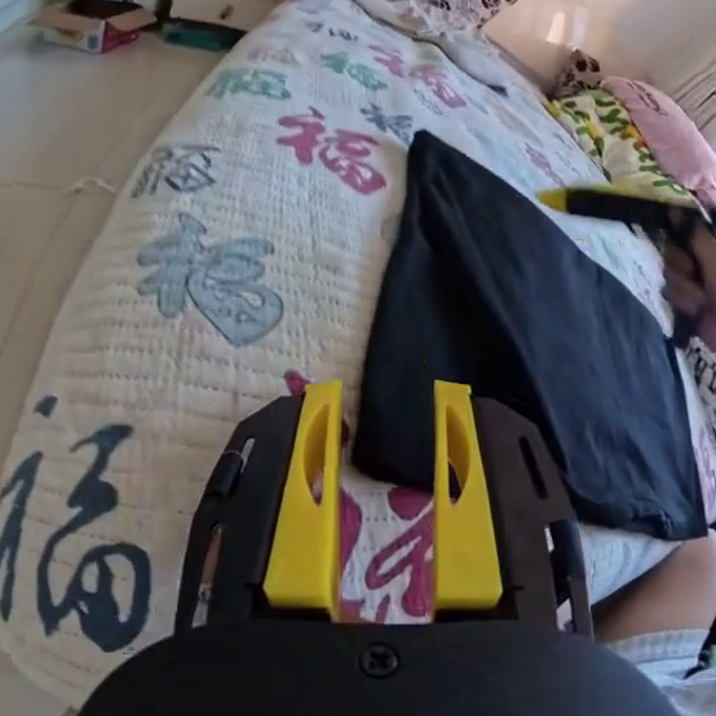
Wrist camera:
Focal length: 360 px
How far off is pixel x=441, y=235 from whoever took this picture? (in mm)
321 mm from the camera.

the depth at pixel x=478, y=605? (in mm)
About 56 mm.

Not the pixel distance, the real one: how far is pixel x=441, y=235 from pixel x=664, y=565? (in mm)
About 618 mm.

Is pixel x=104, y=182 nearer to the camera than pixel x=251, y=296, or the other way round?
Pixel x=251, y=296.

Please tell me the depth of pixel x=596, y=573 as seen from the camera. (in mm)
The camera is 248 mm from pixel x=596, y=573.

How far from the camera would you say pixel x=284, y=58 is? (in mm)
It's 419 mm away.

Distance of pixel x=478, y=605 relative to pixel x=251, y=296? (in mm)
Approximately 194 mm.

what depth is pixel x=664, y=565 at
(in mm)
393 mm or so.

